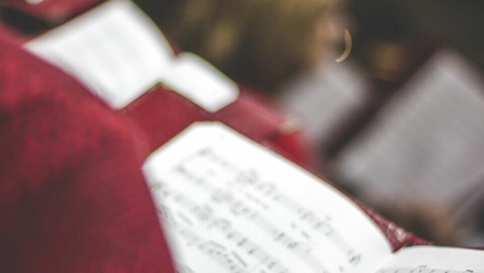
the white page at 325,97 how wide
The white page at 325,97 has a width of 0.19 m.
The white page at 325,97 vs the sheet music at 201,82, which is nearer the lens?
Of the two, the white page at 325,97 and the sheet music at 201,82, the one nearest the camera is the sheet music.
